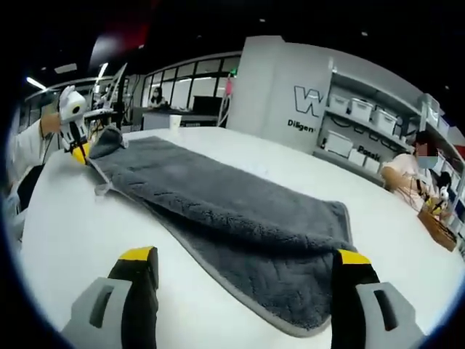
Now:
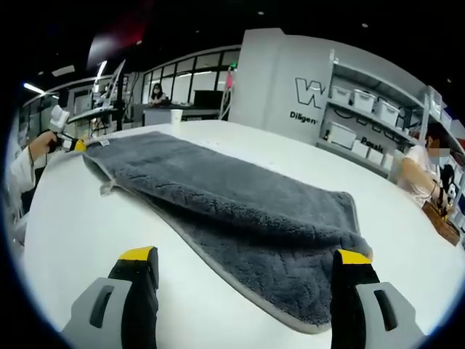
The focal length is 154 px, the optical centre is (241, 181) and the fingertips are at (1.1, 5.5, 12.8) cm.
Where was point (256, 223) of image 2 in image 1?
[251, 233]
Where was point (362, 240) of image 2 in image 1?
[353, 249]
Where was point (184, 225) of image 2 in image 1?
[183, 232]
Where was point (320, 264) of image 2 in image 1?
[312, 271]
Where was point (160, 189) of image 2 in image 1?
[158, 197]
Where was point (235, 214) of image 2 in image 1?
[230, 224]
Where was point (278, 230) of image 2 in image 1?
[272, 239]
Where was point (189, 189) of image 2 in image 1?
[186, 198]
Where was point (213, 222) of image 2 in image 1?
[210, 231]
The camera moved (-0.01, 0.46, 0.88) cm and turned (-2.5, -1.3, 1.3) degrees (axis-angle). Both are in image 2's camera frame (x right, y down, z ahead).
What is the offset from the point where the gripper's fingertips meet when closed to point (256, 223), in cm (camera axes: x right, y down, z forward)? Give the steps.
Match in image 1: (251, 233)
Lens distortion: small
With the camera's turn undone = (251, 233) rotated by (2.5, 1.3, -1.3) degrees = (255, 225)
Shift in y = 225 − 223 = 2 px, too small to triangulate
Depth ≈ 15.8 cm
Right of the camera ≈ 1.6 cm
Down from the camera ≈ 4.5 cm
Offset = (right, down, depth) − fingertips = (1.6, 4.5, 15.8) − (1.1, 5.5, 12.8) = (0.5, -1.0, 3.0) cm
If I closed now, would that point be between the fingertips? no
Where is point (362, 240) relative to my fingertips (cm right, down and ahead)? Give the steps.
Match in image 1: (353, 249)
Lens distortion: too large to triangulate
Depth ≈ 13.7 cm
Right of the camera ≈ 15.1 cm
Down from the camera ≈ 7.4 cm
Offset = (right, down, depth) − fingertips = (15.1, 7.4, 13.7) − (1.1, 5.5, 12.8) = (14.0, 1.9, 0.9) cm
If I closed now, would that point be between the fingertips? no
